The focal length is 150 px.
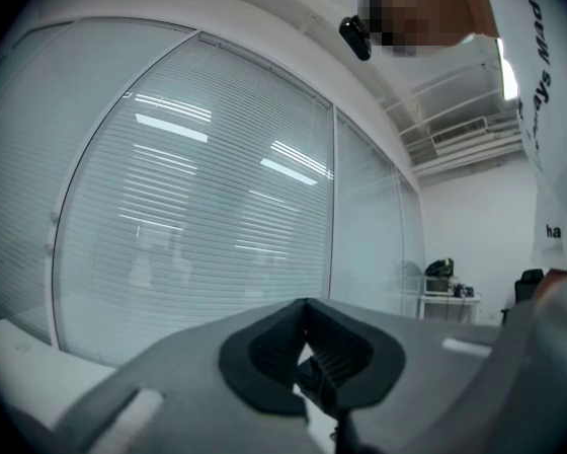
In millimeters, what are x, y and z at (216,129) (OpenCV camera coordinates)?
(-318, -450, 612)

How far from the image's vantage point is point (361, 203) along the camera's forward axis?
1139mm

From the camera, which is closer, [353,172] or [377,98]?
[353,172]

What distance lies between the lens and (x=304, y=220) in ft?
2.658

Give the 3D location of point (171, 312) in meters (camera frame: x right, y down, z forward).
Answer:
(-0.408, 0.308, 0.450)

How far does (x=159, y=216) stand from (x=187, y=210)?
0.106 m

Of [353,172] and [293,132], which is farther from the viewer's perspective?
[353,172]

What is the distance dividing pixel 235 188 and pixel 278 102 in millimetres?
687

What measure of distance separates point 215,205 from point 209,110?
47.6 cm

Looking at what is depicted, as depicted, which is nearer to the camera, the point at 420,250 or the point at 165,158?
the point at 165,158

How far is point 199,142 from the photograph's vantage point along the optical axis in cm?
57.3

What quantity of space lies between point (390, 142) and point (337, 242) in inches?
85.31

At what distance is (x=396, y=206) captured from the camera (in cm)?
155.7

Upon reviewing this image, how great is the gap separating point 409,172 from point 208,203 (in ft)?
10.540

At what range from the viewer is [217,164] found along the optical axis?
0.606 m

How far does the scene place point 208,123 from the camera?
59.3cm

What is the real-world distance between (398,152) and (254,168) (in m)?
2.665

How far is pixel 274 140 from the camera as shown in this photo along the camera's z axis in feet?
2.548

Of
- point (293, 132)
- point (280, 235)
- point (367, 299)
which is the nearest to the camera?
point (280, 235)

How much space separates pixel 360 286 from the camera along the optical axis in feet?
3.319

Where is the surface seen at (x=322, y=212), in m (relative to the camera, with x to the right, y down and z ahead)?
(0.232, -0.088, 0.888)

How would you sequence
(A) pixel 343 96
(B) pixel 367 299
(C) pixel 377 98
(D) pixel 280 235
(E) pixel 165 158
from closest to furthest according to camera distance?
(E) pixel 165 158
(D) pixel 280 235
(B) pixel 367 299
(A) pixel 343 96
(C) pixel 377 98

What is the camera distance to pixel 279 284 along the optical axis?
2.263ft
